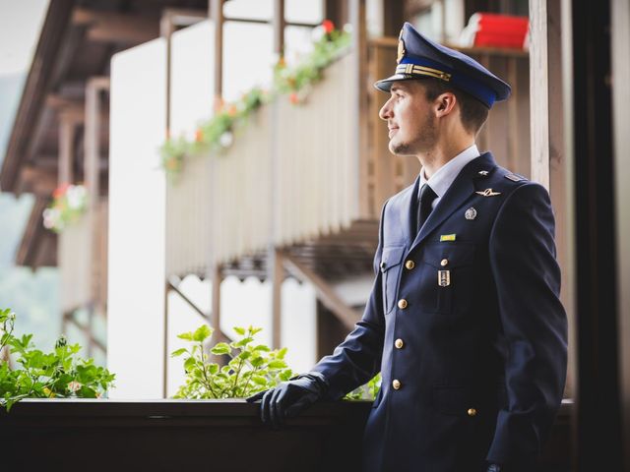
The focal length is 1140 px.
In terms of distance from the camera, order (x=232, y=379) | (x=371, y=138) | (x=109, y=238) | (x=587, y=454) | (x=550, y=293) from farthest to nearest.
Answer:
(x=109, y=238) > (x=371, y=138) > (x=232, y=379) > (x=550, y=293) > (x=587, y=454)

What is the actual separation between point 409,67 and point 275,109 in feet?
22.6

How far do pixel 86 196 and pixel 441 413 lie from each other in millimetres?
14585

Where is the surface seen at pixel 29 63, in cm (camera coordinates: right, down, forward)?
(-427, -258, 1708)

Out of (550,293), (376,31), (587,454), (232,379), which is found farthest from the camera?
(376,31)

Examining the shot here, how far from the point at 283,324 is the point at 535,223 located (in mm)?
11722

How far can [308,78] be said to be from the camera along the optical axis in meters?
9.02

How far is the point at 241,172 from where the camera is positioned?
35.9 feet

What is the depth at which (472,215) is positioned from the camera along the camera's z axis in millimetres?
2963

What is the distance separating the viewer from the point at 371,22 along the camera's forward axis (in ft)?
39.1

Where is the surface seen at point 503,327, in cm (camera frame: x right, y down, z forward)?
(46, 23, 281)

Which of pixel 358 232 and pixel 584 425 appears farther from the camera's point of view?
pixel 358 232

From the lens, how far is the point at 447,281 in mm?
2924

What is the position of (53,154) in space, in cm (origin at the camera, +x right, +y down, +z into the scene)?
(-524, -163, 2294)

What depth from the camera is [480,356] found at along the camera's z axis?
286cm

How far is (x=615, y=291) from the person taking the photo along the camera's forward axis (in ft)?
5.99

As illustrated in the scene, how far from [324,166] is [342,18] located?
443cm

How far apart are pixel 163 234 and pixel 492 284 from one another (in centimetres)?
1123

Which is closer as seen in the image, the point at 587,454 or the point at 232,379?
the point at 587,454

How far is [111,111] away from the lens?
48.2 ft

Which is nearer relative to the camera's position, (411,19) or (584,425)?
(584,425)

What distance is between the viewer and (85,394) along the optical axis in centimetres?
331

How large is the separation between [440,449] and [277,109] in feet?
24.1
